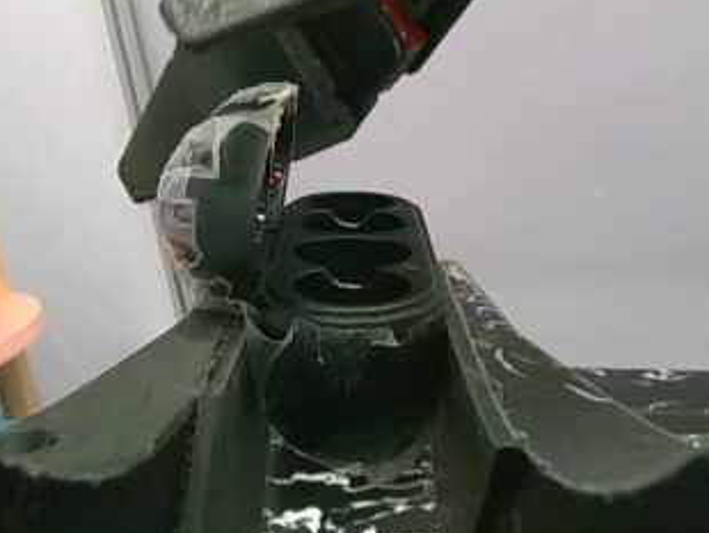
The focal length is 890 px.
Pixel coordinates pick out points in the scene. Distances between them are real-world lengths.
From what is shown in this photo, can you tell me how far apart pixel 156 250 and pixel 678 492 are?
3.526 ft

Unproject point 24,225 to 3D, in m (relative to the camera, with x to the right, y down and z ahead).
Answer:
(-0.335, -0.043, 0.904)

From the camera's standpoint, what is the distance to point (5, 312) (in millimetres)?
646

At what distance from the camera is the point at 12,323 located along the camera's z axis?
0.618m

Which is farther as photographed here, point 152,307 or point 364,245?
point 152,307

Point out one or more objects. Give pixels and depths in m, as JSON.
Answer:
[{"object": "case", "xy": [346, 264], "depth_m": 0.137}]

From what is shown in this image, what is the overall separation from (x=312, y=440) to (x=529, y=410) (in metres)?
0.038

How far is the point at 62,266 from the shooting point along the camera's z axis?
0.949m

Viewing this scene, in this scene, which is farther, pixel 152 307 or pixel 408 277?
pixel 152 307

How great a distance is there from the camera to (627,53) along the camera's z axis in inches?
30.69

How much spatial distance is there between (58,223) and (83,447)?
917 millimetres

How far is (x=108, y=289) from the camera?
3.318 feet

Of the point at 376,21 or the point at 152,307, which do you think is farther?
the point at 152,307

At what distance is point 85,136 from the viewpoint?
0.972 metres

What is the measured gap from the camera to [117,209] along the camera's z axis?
101.8 centimetres

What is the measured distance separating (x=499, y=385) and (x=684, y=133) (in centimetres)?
75.7

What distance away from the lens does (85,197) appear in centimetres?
97.5

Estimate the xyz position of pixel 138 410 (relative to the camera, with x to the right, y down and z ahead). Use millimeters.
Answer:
(-20, 13, 86)
